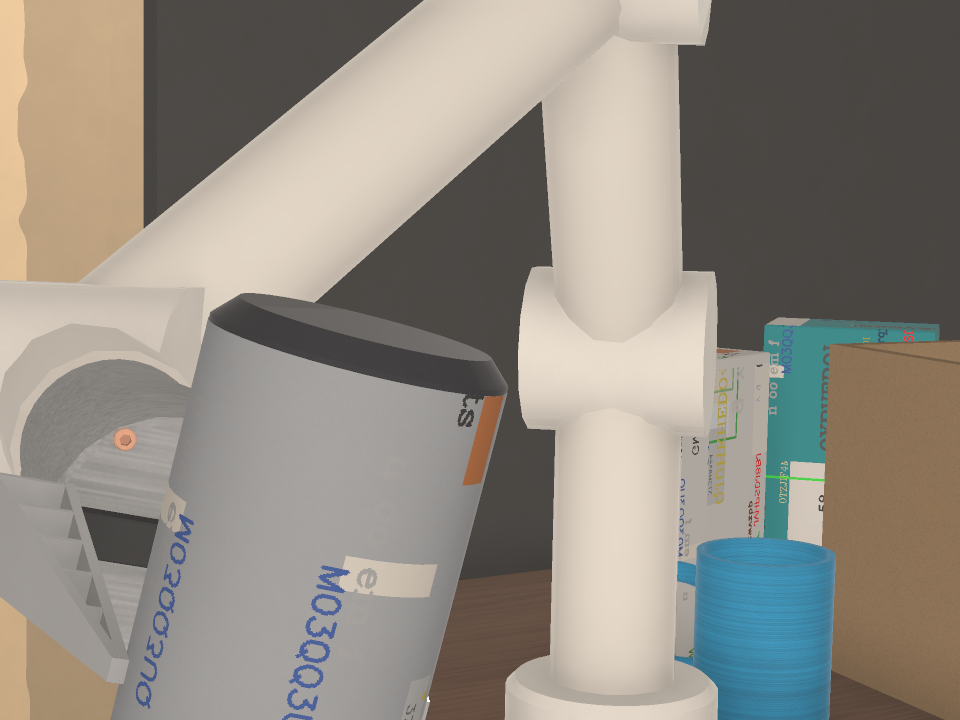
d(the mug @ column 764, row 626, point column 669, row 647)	0.064 m
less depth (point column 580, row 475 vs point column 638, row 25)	point column 638, row 25
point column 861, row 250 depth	1.277 m
